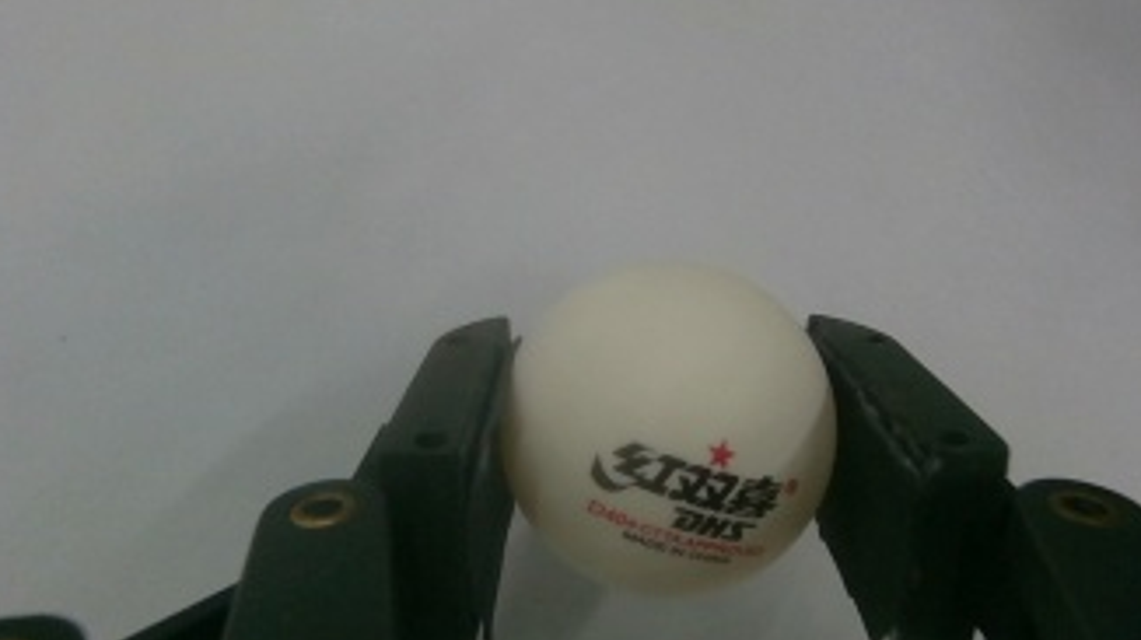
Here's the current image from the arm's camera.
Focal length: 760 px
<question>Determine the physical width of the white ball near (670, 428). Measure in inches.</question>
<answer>Approximately 1.3 inches.</answer>
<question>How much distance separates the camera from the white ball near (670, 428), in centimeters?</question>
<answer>About 6.7 centimeters from the camera.</answer>
